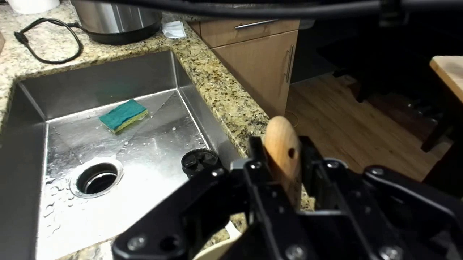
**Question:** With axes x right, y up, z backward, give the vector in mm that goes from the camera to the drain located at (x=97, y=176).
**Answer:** [-330, -112, -644]

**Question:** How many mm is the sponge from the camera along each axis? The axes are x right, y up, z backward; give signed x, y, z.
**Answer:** [-292, 51, -747]

